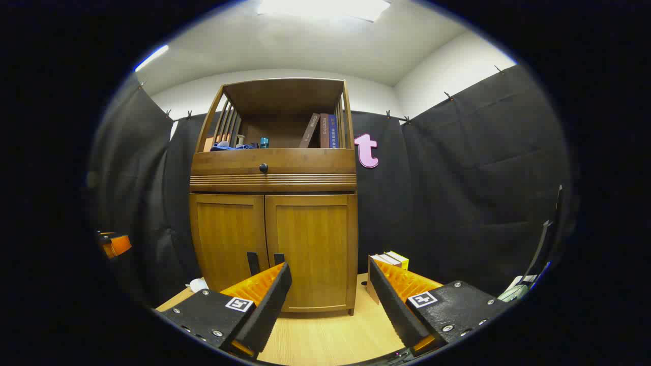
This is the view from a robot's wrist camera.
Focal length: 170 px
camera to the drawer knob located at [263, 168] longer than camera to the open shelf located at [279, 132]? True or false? False
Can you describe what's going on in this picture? A wide fisheye view shows a wooden cabinet with two closed doors, a drawer and an open upper compartment holding books and a few small items. Black cloth hangs around it, with a pink letter "t" on the right side, and black-and-orange gripper fingers reach in from below. The cabinet stands on a pale wood-coloured surface.
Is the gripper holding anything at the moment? No, it looks empty.
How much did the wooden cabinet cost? The photo can't tell me that.
